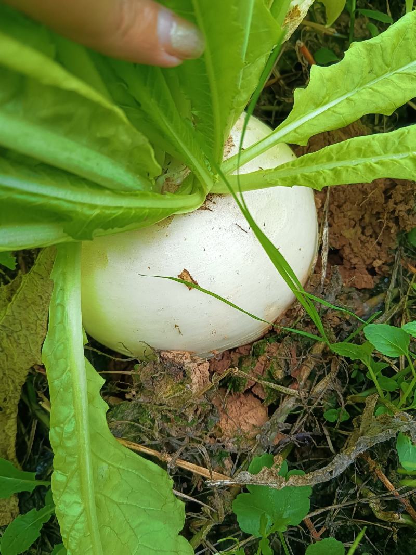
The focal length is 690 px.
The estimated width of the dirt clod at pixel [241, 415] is 2.4 cm.
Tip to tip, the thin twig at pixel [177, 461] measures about 5.8 cm.
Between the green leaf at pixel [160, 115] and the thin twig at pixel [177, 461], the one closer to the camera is the green leaf.
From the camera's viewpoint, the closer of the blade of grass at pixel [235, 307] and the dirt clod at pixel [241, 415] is the blade of grass.
